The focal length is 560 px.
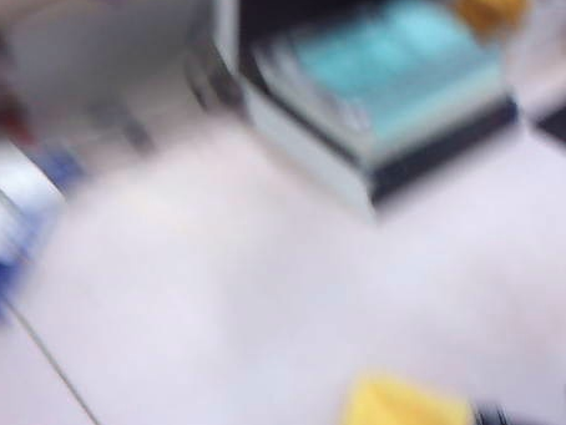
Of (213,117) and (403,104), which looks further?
(213,117)

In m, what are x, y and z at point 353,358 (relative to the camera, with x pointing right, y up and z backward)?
(0.061, -0.126, -0.483)

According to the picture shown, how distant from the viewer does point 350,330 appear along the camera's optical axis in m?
0.503

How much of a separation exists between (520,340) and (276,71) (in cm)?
37.6

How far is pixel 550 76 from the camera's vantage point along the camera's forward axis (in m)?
0.852

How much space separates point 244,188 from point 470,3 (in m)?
0.405

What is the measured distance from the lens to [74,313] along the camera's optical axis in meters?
0.494

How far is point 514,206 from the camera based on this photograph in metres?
0.643

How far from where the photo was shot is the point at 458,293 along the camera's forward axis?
0.544m

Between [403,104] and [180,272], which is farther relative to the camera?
[403,104]

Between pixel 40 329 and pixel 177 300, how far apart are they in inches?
4.38

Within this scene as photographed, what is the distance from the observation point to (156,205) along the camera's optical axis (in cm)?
59.4

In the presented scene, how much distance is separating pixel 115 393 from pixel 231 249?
0.566ft

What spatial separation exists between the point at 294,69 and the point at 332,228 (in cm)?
17.8

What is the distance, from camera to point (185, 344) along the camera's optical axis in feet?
1.575

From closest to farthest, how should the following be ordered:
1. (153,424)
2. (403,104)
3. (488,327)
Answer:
(153,424), (488,327), (403,104)

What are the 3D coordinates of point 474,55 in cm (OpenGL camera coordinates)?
(23.2, 19.0, -67.9)

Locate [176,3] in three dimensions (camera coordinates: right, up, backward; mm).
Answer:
(-113, 223, -619)

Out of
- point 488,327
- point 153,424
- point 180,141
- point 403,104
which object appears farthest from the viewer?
point 180,141

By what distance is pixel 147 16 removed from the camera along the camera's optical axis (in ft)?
1.988

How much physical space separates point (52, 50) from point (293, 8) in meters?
0.246

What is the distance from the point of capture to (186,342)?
48.2 cm

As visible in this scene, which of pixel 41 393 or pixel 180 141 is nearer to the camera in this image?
pixel 41 393
